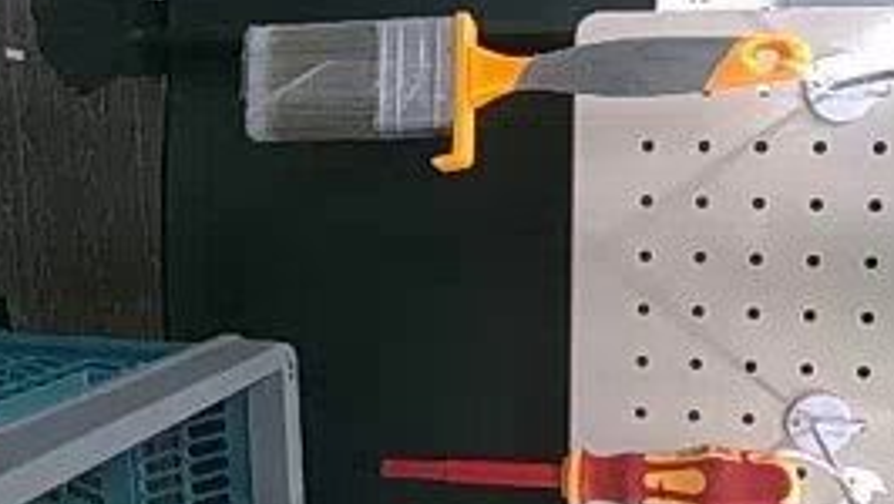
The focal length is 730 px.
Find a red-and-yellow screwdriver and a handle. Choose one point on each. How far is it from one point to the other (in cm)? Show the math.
Red-and-yellow screwdriver: at (720, 485), depth ≈ 30.2 cm
Handle: at (744, 68), depth ≈ 28.9 cm
Difference in the image plane ≈ 17.0 cm
Depth difference = 30.2 − 28.9 = 1.3 cm
Straight-line distance = √(difference in the image plane² + depth difference²) = √(17.0² + 1.3²) = 17.0 cm
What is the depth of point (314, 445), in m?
0.46
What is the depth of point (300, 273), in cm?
44.3
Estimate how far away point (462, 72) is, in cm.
30.7
